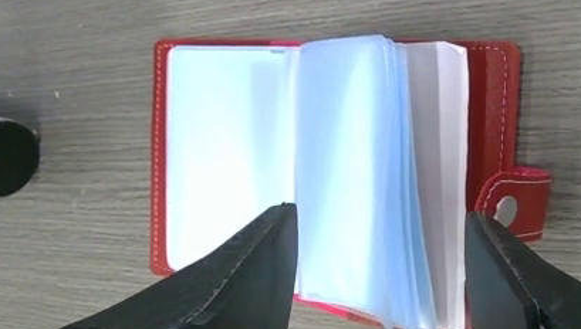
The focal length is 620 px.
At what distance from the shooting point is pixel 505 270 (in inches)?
3.86

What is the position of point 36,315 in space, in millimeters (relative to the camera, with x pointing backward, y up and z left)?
(-343, -79, 130)

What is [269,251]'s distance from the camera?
4.74 inches

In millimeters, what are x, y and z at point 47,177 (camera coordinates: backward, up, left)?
(-328, -7, 119)

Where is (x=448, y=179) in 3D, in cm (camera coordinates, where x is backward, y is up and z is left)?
(-18.4, -0.5, -4.9)

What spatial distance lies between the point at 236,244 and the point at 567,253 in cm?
12.7

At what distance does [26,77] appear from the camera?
331mm

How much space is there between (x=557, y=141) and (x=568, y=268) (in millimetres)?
43

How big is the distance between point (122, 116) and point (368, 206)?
0.150 m

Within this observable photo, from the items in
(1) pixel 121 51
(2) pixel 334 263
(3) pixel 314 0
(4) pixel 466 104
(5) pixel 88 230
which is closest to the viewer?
(4) pixel 466 104

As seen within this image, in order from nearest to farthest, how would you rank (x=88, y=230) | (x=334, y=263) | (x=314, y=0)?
(x=334, y=263) < (x=314, y=0) < (x=88, y=230)

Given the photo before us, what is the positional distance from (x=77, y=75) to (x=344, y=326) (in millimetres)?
175

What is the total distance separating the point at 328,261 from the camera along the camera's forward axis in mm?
207

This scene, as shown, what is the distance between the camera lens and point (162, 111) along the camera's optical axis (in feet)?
0.900

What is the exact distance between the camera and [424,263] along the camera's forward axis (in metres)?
0.185

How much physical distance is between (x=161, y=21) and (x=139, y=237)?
0.325 feet

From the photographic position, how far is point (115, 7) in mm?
294

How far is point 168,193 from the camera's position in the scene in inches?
10.82

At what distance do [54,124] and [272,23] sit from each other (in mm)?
135

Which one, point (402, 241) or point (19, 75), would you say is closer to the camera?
point (402, 241)

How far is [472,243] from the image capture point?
0.129 metres

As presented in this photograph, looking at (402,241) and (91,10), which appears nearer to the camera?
(402,241)
